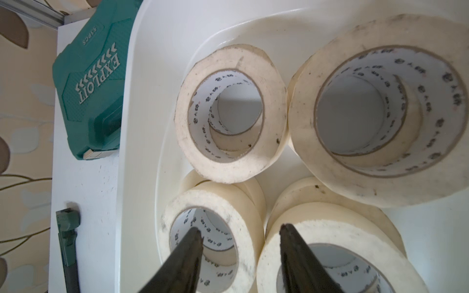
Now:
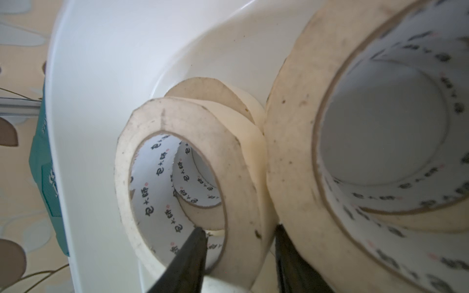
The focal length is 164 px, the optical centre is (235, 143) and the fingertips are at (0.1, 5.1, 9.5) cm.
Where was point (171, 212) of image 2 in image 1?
[205, 130]
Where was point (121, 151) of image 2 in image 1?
[195, 72]
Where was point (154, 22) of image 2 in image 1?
out of view
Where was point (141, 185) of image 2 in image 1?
[197, 101]
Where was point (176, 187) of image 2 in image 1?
[209, 117]
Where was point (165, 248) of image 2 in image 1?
[202, 146]
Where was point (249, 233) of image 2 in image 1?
[273, 140]
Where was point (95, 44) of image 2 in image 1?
out of view
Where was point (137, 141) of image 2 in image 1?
[212, 69]
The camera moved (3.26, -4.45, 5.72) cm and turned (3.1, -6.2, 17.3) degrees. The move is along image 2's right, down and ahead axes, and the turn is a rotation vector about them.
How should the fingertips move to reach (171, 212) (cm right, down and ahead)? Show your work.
In image 1: (205, 130)
Lens distortion: small, but non-square pixels can throw off triangulation
Depth ≈ 11.7 cm
Right of the camera ≈ -4.6 cm
Down from the camera ≈ 4.6 cm
Offset = (right, down, depth) − fingertips = (-4.6, 4.6, 11.7) − (0.1, 5.1, 9.5) = (-4.7, -0.5, 2.2) cm
Between the fingers? no
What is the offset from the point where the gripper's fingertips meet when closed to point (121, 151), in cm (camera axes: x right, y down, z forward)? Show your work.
In image 1: (195, 72)
Lens distortion: small
Corrected for the turn = (195, 72) rotated by (-3.1, 6.2, -17.3) degrees = (197, 96)
Disparity in x = 197 − 121 = 76 px
Pixels from centre = 197 − 235 = -38 px
Depth = (focal length × move right − pixels from centre × move ahead) / disparity = (164 × 3.26 − (-38) × 5.72) / 76 = (534.64 − (-217.36)) / 76 = 752 / 76 = 9.9 cm
Right of the camera = (x − centre x) × depth / focal length = (121 − 235) × 9.9 / 164 = -6.9 cm
Down from the camera = (y − centre y) × depth / focal length = (151 − 143) × 9.9 / 164 = 0.5 cm
Offset = (right, down, depth) − fingertips = (-6.9, 0.5, 9.9) − (0.1, 5.1, 9.5) = (-7.0, -4.6, 0.4) cm
Between the fingers? no
